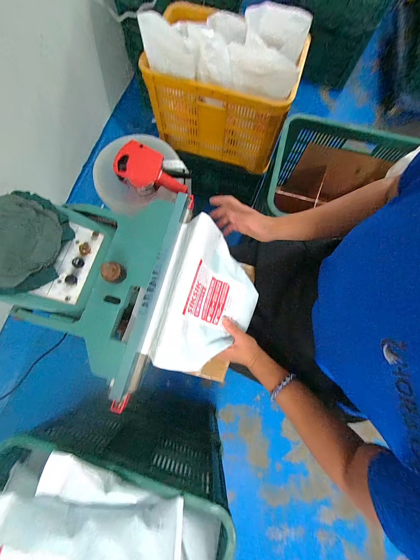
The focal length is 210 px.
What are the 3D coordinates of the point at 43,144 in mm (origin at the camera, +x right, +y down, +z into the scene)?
(-1019, -829, 1285)

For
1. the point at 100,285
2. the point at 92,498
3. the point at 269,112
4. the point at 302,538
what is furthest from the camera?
the point at 302,538

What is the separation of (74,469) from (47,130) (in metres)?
1.63

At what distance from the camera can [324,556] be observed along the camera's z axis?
861mm

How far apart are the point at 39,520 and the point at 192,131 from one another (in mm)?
1124

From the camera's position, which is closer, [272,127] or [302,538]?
[272,127]

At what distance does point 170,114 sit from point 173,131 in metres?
0.07

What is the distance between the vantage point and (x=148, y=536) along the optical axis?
0.37 meters

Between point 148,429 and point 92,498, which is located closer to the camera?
point 92,498

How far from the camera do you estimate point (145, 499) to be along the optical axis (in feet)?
1.32

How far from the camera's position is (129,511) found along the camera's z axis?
1.269 feet

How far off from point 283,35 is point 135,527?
131.6cm

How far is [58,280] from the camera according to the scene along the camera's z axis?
1.134 feet

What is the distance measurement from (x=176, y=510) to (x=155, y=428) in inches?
9.83

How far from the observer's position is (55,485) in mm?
391

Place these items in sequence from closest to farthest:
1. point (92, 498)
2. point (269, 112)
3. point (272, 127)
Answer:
1. point (92, 498)
2. point (269, 112)
3. point (272, 127)

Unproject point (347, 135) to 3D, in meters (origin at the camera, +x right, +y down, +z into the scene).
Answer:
(0.433, -0.454, 0.662)

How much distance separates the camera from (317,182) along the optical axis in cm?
84.2

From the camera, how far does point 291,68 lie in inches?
24.60

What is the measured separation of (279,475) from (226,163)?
138.0 cm

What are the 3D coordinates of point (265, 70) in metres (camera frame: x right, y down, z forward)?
(0.167, -0.637, 0.638)

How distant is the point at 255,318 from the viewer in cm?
47.1
